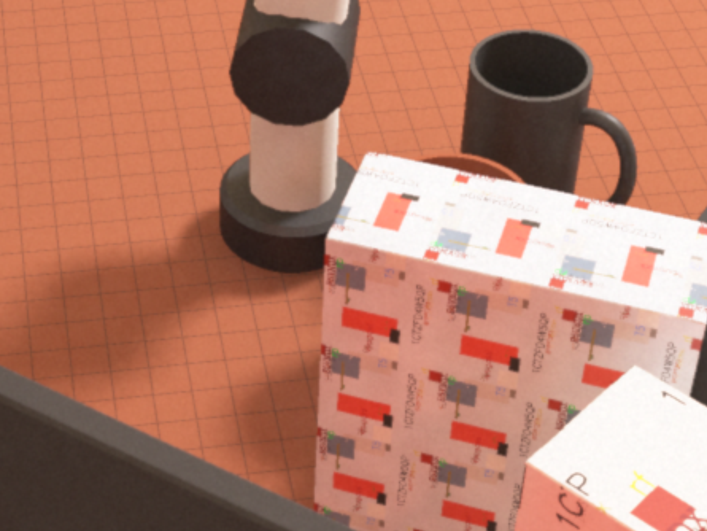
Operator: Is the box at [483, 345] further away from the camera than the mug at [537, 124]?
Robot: No
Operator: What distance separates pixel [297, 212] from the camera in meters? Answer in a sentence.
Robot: The camera sees pixel [297, 212] at a depth of 1.042 m.
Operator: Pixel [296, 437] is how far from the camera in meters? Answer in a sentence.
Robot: Looking through the camera, pixel [296, 437] is about 0.960 m away.
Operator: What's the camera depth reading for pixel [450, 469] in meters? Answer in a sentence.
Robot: Along the camera's viewing axis, pixel [450, 469] is 0.836 m out.
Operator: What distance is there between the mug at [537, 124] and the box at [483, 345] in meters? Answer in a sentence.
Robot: The direct distance between the mug at [537, 124] and the box at [483, 345] works out to 0.259 m.
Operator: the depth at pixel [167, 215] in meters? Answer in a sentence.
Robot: From the viewpoint of this photo, pixel [167, 215] is 1.089 m away.
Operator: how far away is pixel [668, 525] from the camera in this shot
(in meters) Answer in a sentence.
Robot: The camera is separated from pixel [668, 525] by 0.665 m.
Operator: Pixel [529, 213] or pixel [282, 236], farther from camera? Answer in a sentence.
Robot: Given pixel [529, 213] and pixel [282, 236], the farther one from the lens is pixel [282, 236].
